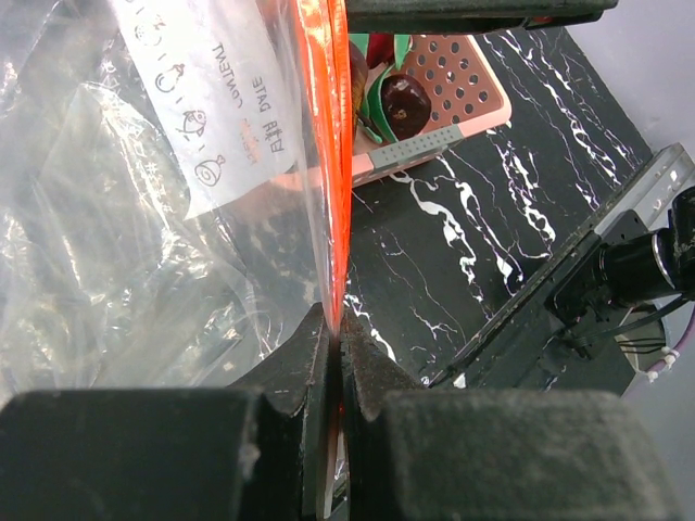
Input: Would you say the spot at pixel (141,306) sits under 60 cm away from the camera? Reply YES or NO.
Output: YES.
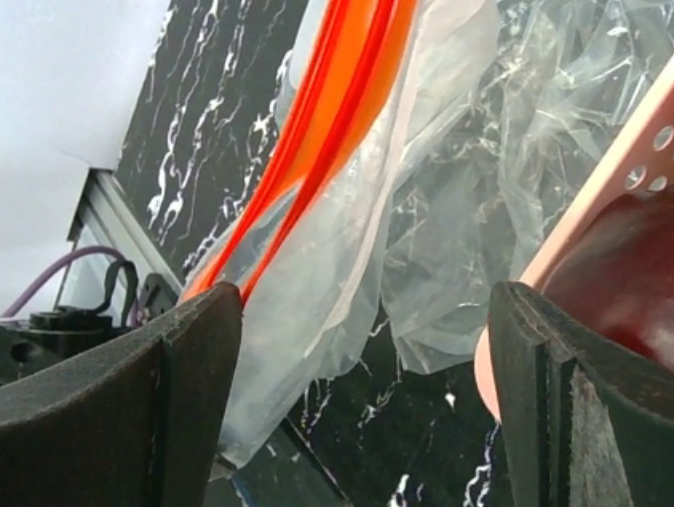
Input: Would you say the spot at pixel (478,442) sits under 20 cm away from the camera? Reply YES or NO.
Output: NO.
